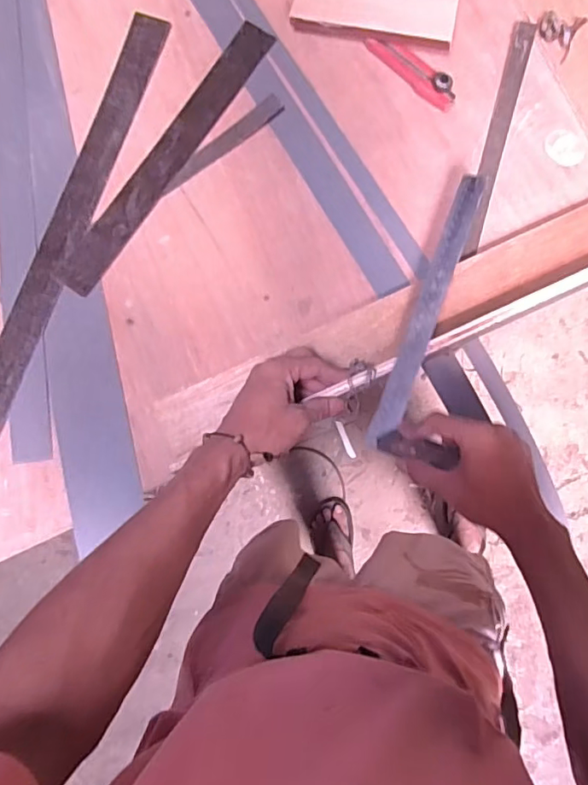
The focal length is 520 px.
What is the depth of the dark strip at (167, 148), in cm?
60.0
